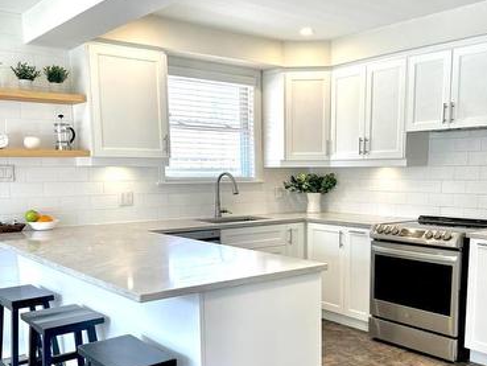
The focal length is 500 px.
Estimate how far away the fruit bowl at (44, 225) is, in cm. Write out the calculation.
Edges: (26, 223), (57, 221)
Real size ~ 21.8 cm
Size in pixels = sqrt((57 - 26)**2 + (223 - 221)**2) = 31 px
Depth = focal length * real size / size in pixels = 500 * 21.8 / 31 = 351.6 cm
